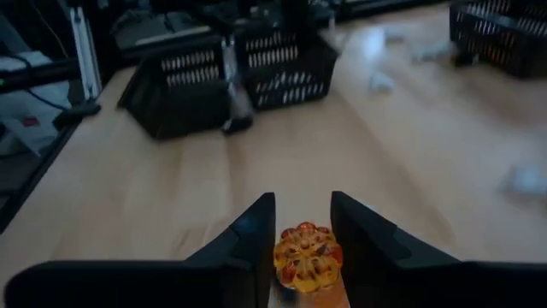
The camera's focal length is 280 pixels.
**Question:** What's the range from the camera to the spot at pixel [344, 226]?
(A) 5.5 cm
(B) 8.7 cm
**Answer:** B

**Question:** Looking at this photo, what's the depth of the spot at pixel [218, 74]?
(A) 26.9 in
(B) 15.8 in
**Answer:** B

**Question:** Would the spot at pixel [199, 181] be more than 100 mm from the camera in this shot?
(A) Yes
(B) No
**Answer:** A

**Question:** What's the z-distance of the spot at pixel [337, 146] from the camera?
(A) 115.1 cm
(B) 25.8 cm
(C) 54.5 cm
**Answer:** B

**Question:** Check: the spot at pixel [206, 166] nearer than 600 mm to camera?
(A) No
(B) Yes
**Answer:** B

